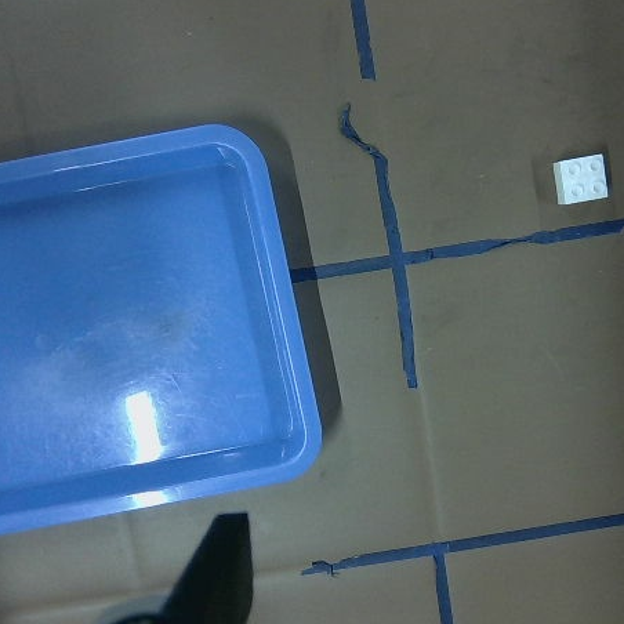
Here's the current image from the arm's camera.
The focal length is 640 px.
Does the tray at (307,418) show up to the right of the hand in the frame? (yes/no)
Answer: No
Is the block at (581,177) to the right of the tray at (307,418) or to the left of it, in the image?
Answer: Right
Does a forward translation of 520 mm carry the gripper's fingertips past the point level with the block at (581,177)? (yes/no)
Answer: Yes
